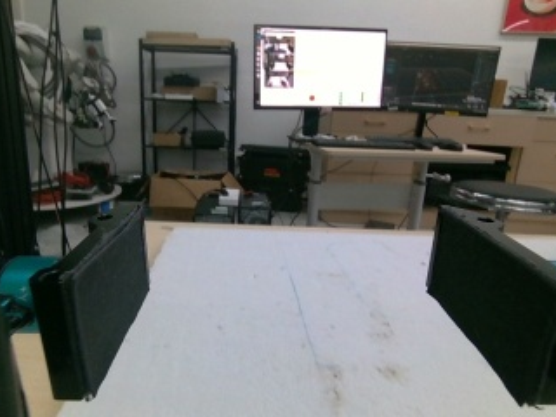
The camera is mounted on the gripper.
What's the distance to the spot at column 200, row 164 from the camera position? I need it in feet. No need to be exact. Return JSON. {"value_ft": 11}
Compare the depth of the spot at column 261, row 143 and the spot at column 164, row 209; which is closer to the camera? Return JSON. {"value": "spot at column 164, row 209"}
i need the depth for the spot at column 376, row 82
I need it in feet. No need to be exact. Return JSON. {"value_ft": 6}
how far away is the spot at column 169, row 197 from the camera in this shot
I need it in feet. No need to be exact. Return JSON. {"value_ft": 9}
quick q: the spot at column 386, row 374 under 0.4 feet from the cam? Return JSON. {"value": false}
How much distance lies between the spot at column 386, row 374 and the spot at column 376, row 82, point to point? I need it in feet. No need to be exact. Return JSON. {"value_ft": 6}
